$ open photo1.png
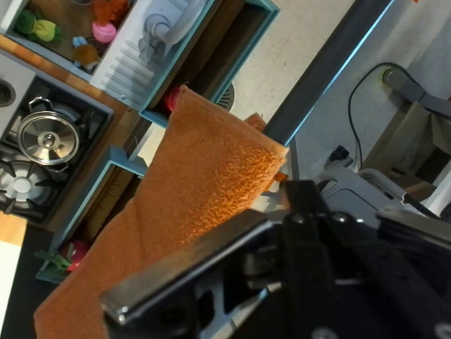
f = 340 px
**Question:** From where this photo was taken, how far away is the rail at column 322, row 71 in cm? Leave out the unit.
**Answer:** 23.5

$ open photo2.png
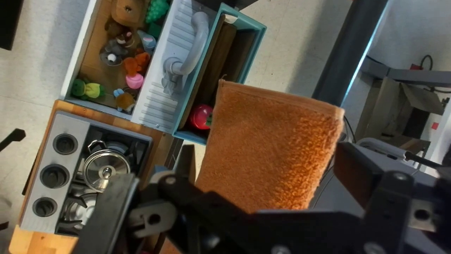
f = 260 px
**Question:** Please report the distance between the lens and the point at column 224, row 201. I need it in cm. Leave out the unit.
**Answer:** 9.6

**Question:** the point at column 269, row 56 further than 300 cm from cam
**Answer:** no

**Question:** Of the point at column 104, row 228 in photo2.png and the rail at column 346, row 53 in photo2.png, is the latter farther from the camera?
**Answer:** yes

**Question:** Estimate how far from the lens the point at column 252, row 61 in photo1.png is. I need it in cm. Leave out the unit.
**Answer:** 119.0

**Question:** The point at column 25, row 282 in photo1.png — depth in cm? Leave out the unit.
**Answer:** 60.8

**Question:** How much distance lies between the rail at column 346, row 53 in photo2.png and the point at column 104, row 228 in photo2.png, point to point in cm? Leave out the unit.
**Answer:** 16.9

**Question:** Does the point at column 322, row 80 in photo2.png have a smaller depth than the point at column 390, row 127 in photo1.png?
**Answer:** yes

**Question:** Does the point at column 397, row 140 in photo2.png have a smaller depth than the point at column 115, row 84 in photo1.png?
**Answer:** no

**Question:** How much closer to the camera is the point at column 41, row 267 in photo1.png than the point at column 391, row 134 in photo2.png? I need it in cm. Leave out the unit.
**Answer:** 76.2

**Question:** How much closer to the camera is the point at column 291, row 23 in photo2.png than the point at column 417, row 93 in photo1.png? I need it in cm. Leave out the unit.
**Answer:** 21.6

